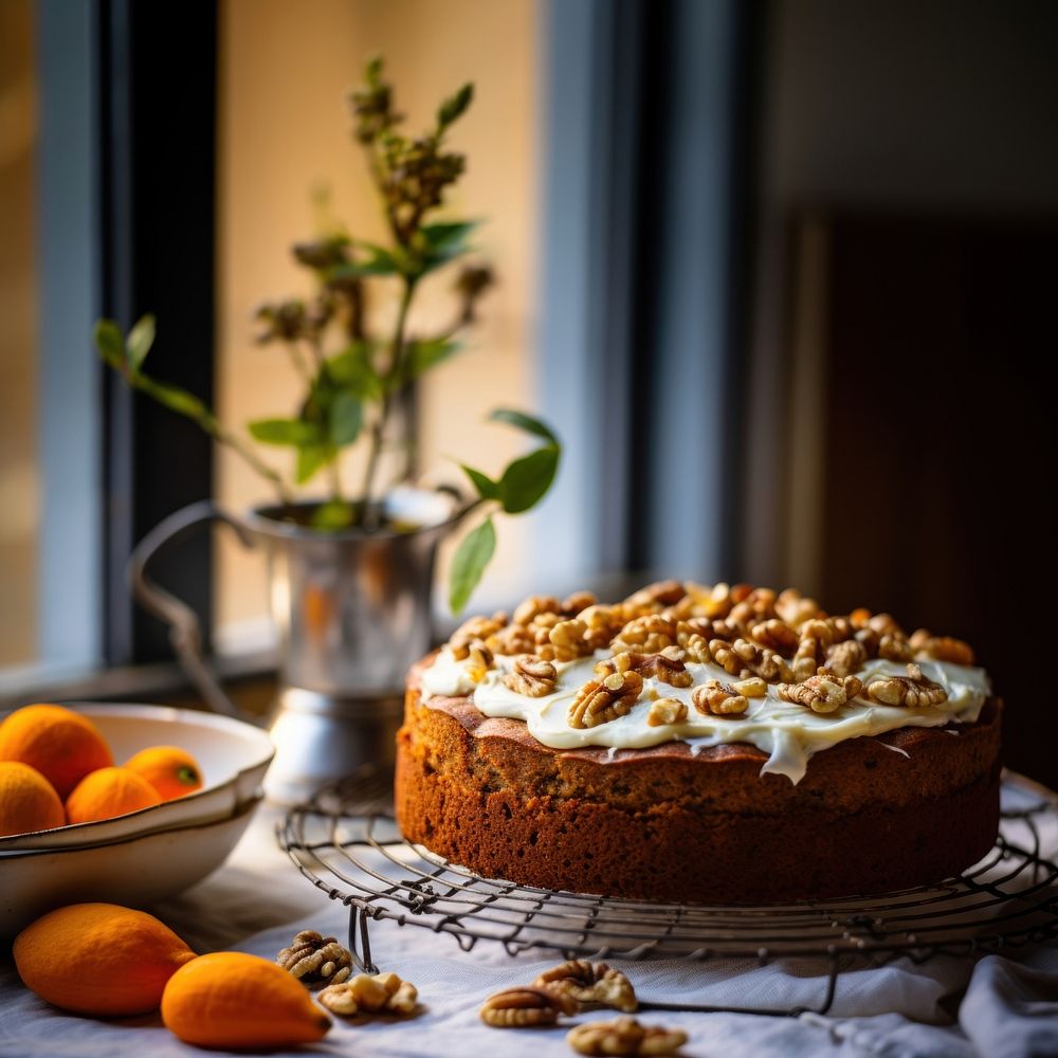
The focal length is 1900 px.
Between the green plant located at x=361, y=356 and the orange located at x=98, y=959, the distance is 12.1 in.
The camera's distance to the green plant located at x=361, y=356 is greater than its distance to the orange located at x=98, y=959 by 8.4 in.
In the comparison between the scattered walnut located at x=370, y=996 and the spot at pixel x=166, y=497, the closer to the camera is the scattered walnut located at x=370, y=996.
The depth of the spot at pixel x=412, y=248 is 31.0 in.
